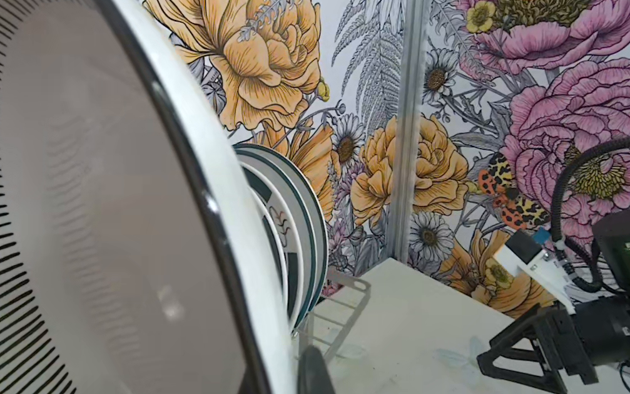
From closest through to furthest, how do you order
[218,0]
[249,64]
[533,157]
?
[218,0]
[249,64]
[533,157]

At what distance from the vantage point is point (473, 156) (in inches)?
37.49

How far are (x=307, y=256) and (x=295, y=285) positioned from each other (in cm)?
2.5

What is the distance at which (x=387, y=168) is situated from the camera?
3.407 ft

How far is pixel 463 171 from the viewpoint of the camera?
3.205ft

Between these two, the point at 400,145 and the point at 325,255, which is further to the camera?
the point at 400,145

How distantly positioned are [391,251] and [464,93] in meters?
0.423

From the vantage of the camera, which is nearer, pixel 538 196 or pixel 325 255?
pixel 325 255

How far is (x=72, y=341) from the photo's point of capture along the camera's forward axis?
0.195 m

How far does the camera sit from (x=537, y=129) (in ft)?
2.788

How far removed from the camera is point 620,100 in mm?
748

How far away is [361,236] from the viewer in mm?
1027

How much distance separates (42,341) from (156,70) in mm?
184

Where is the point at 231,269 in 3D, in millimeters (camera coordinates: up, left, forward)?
(-10, 13, 66)

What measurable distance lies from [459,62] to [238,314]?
944mm

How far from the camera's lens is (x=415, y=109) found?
100.1 centimetres

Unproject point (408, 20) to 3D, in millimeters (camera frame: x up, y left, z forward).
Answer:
(375, -209, 928)

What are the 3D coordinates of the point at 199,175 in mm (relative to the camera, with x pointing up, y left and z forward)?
(4, 18, 65)

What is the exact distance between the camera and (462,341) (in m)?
0.856

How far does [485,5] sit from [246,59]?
519 millimetres

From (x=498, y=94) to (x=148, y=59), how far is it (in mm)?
925

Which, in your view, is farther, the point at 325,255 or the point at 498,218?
the point at 498,218

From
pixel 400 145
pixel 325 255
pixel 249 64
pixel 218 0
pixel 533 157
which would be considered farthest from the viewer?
pixel 400 145
